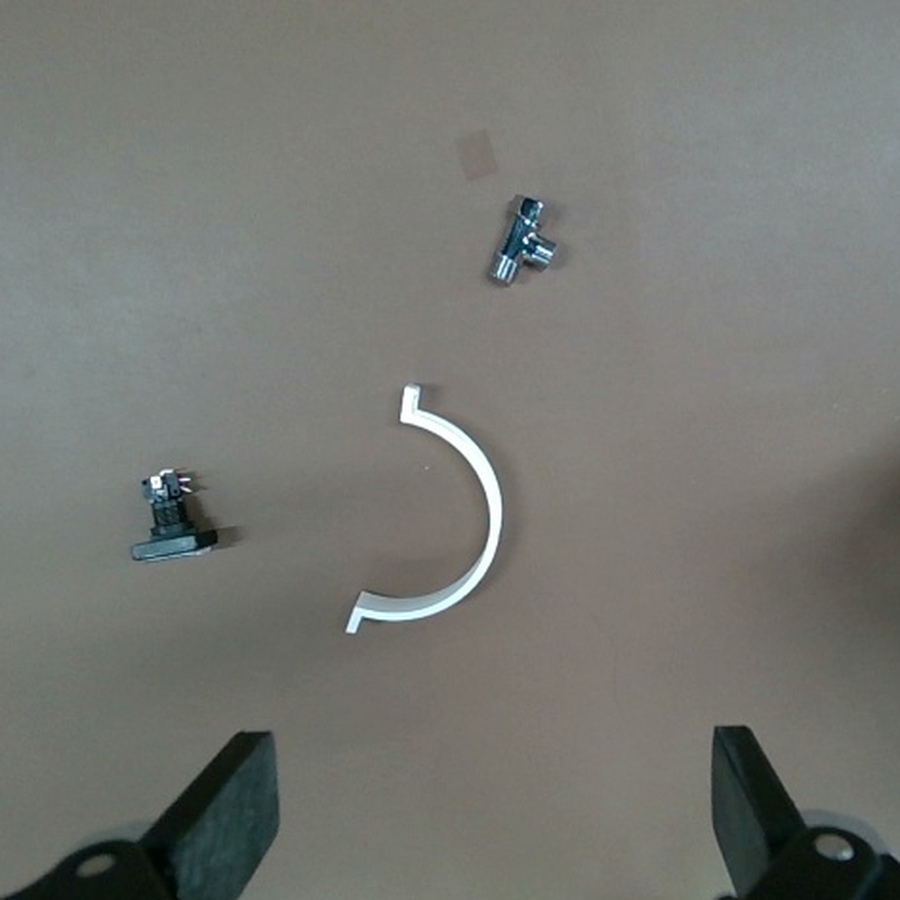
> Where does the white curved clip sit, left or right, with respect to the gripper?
left
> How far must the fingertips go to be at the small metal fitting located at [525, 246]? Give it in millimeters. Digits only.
411
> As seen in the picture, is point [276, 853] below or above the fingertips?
below
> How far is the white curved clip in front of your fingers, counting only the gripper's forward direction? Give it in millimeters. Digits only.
393
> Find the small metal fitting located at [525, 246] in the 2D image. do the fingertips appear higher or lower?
lower
